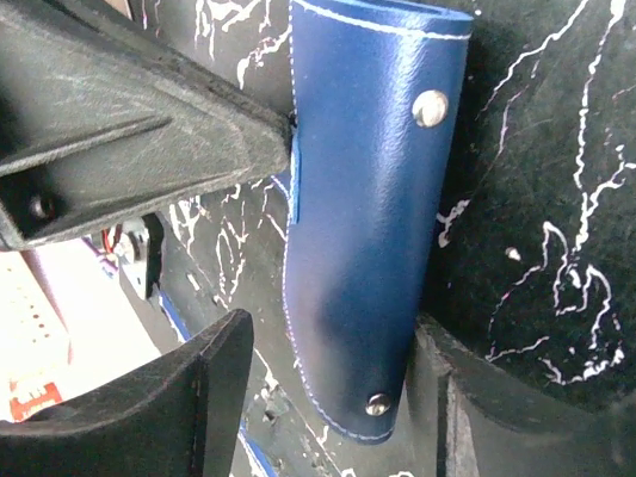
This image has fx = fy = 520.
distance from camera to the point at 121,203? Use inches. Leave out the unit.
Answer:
6.2
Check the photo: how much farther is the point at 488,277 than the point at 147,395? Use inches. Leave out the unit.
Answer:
1.7
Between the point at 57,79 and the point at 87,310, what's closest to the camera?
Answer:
point at 57,79
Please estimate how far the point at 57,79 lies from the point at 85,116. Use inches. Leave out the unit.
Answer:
0.4
